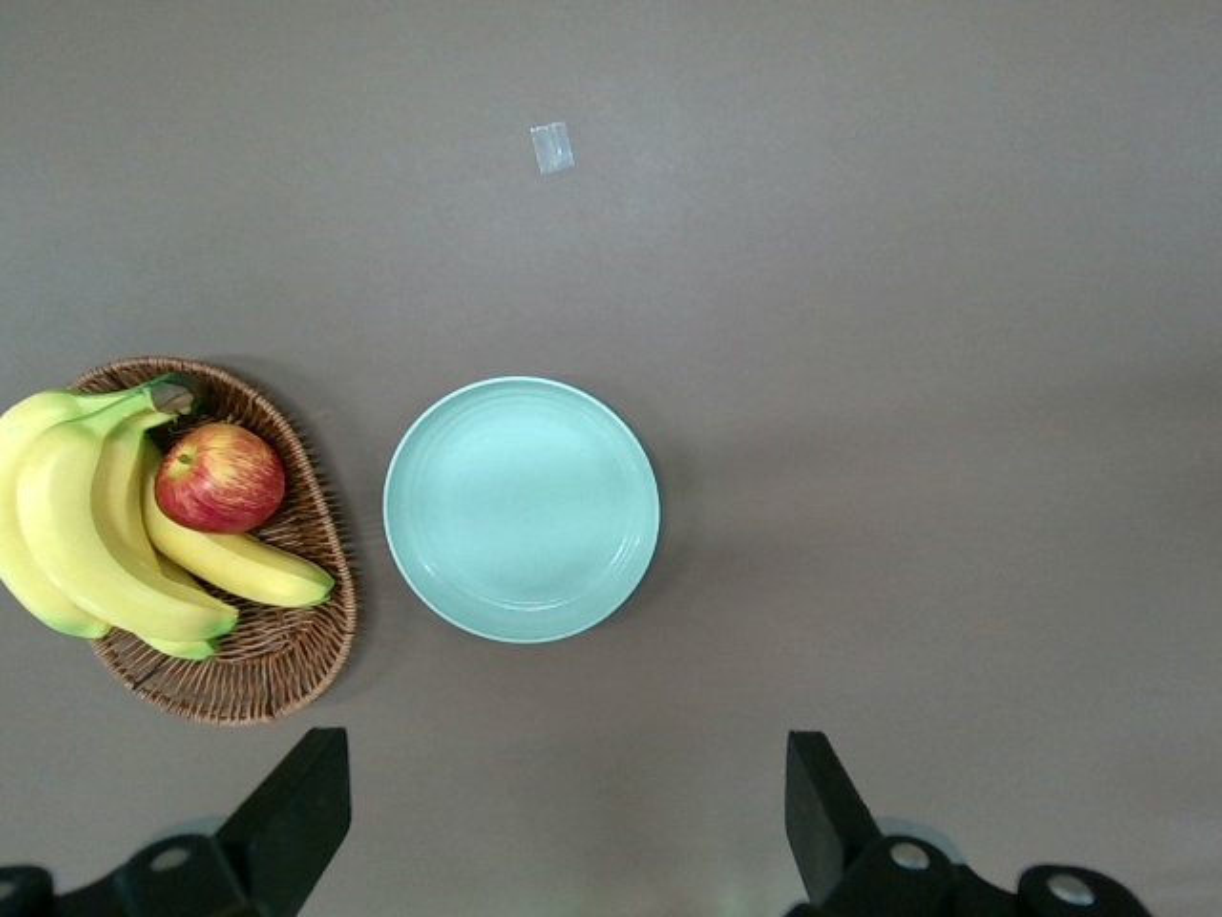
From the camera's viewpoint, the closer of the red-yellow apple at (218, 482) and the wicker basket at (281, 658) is the red-yellow apple.
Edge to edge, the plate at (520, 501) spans 7.8 inches.
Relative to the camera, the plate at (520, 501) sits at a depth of 21.7 inches.
